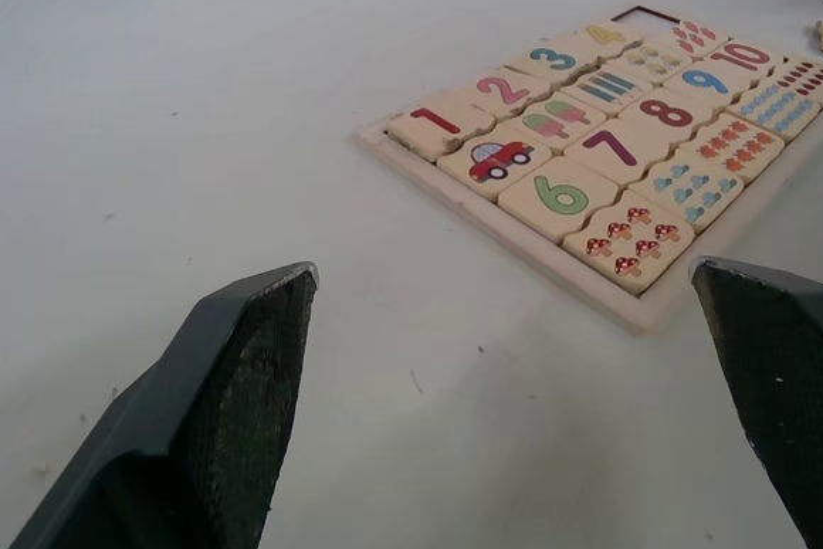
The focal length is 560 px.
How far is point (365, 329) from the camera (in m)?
0.147
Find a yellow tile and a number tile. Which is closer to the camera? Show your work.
Yellow tile: at (732, 143), depth ~ 21.0 cm
Number tile: at (632, 241), depth ~ 17.1 cm
Compare the depths: 17.1 < 21.0
Closer: number tile
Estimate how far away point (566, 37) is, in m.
0.272
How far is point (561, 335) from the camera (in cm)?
14.9
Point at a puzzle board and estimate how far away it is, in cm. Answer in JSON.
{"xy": [619, 149], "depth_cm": 20.5}
